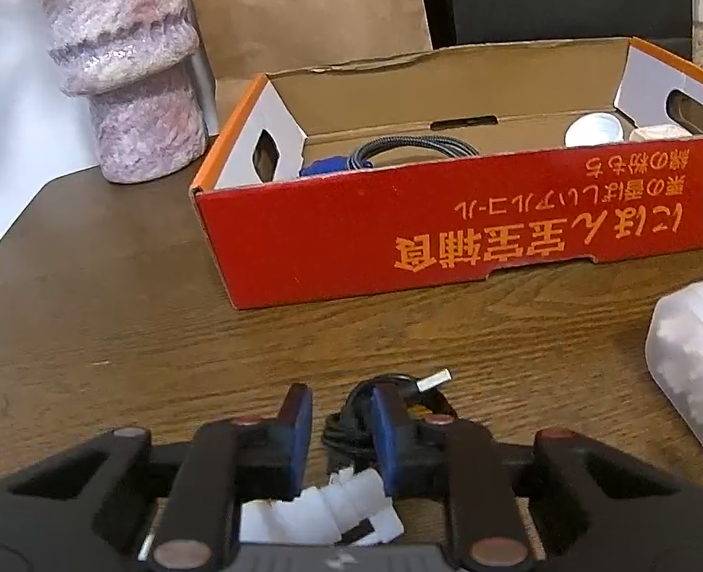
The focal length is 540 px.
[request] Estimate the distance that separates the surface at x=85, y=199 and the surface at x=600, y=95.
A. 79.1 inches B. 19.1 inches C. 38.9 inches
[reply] B
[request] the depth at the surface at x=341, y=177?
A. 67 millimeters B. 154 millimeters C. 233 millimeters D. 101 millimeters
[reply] C
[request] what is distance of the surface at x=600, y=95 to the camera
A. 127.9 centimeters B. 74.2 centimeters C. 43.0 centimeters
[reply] C
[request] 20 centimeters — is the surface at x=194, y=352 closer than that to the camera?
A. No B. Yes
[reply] A
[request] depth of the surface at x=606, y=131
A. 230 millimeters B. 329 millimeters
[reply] B
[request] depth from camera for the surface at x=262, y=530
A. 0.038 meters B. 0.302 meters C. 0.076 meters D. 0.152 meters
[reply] D
